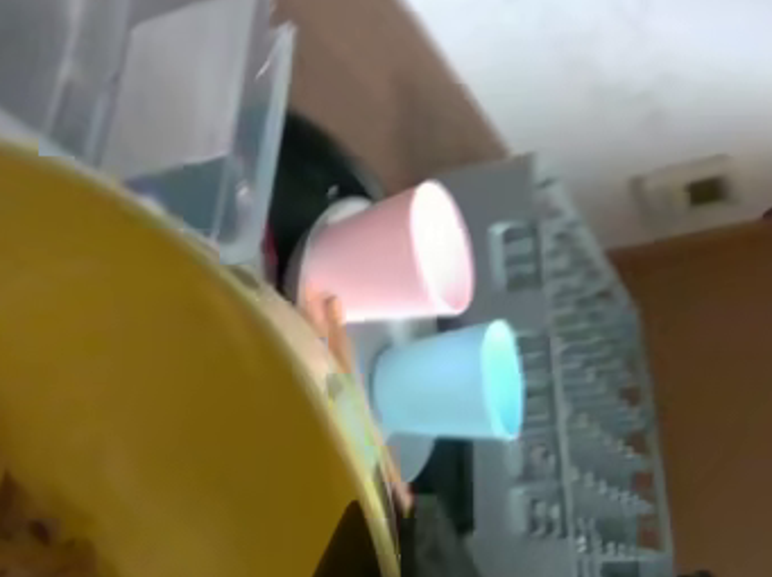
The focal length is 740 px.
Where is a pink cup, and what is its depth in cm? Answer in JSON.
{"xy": [388, 259], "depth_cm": 40.0}
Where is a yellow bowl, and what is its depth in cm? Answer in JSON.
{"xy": [170, 433], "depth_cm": 12.3}
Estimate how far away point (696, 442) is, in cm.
103.0
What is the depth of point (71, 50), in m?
0.308
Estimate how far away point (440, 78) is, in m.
0.758
